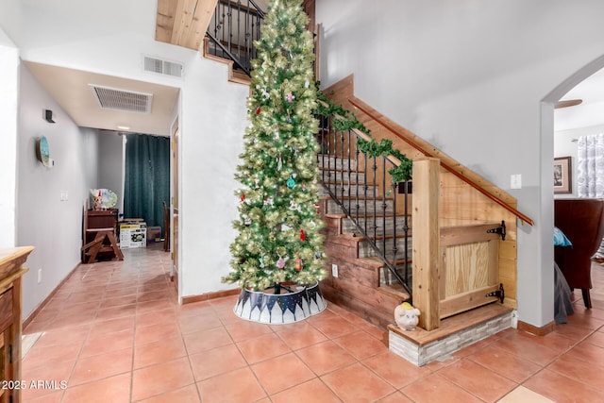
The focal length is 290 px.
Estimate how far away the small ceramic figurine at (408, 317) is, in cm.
193.6
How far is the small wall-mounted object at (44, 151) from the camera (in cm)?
283.2
